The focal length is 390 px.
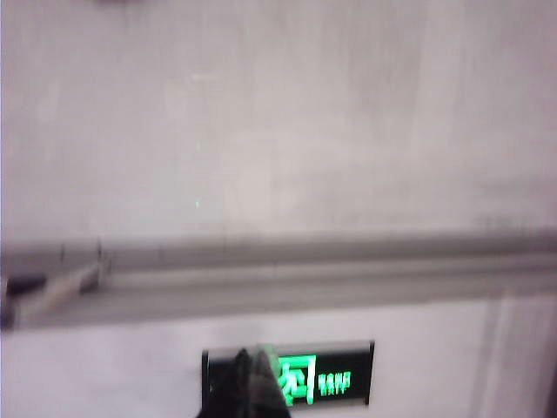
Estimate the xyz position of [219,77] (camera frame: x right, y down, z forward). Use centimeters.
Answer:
(-6.6, -13.3, 40.8)

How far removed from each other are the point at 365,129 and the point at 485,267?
0.749ft

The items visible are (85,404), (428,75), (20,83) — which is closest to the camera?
(20,83)

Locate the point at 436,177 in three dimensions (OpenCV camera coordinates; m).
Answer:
(0.185, -0.037, 0.481)

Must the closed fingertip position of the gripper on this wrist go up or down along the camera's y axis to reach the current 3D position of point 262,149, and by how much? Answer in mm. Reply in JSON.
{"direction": "up", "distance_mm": 102}

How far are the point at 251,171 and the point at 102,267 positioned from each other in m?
0.189

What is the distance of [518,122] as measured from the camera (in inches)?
18.79

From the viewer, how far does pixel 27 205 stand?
0.417m

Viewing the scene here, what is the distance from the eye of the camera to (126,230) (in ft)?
1.448

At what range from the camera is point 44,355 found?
0.476m

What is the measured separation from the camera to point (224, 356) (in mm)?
515

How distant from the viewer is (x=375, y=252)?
1.624 ft

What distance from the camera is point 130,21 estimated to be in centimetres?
38.0

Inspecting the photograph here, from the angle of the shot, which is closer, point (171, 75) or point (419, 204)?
point (171, 75)

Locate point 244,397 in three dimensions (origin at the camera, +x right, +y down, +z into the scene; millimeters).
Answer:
(-8, 38, 80)

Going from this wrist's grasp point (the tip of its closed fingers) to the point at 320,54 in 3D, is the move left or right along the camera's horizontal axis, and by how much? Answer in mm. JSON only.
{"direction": "right", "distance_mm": 48}

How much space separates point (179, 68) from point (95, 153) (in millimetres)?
124

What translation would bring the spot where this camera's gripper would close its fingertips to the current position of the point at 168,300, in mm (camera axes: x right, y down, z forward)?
(-106, 56, 301)

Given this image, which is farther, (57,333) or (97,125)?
(57,333)

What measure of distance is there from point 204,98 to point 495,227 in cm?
39.8

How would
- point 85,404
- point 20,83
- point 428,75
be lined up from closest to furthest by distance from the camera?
point 20,83, point 428,75, point 85,404

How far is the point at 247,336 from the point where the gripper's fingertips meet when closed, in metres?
0.438

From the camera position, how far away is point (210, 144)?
1.404ft

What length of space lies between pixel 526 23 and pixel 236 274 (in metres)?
0.432

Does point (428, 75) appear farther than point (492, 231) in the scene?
No

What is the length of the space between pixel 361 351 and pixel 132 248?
0.330 metres

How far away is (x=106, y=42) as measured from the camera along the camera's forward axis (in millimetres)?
382
